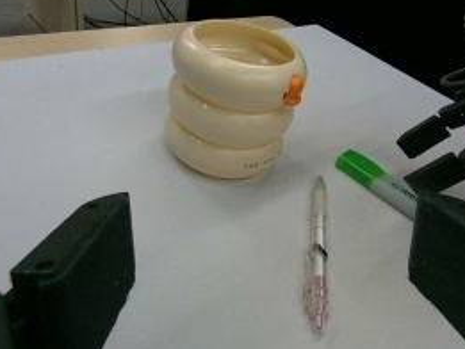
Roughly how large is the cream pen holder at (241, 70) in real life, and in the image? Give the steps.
Actual size ≈ 12.7 cm
Opposite edges: (228, 176), (242, 22)
Size in the image = sqrt((242 - 228)^2 + (176 - 22)^2) = 155 px
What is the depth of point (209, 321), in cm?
22.2
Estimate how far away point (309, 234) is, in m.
0.291
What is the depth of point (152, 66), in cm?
43.6
